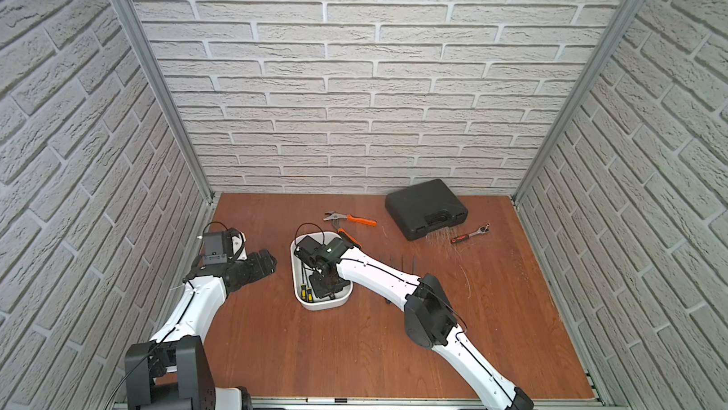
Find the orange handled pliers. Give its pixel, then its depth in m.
(334, 215), 1.161 m
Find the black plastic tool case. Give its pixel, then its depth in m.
(436, 206), 1.148 m
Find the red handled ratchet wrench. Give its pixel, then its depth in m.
(483, 229), 1.115 m
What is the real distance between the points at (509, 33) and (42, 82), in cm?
101.7
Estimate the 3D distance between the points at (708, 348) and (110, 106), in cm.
132.5
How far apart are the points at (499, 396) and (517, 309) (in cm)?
37.0
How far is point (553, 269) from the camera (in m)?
1.071
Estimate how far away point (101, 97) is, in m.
0.718
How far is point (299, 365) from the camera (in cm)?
84.7
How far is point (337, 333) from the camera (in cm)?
90.3
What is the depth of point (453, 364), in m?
0.660
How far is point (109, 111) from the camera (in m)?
0.743
